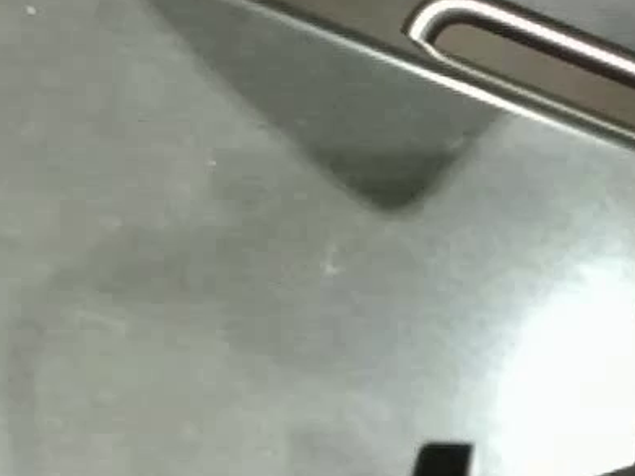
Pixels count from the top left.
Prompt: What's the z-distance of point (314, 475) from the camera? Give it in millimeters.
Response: Maybe 269 mm.

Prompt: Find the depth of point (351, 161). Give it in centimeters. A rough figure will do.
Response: Around 25 cm.

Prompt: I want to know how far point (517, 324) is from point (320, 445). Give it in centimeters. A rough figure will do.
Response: It comes to 5 cm.

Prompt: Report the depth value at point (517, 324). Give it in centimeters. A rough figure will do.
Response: Maybe 25 cm.

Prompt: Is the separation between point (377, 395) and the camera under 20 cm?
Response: nope

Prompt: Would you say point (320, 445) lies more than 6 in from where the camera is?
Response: yep

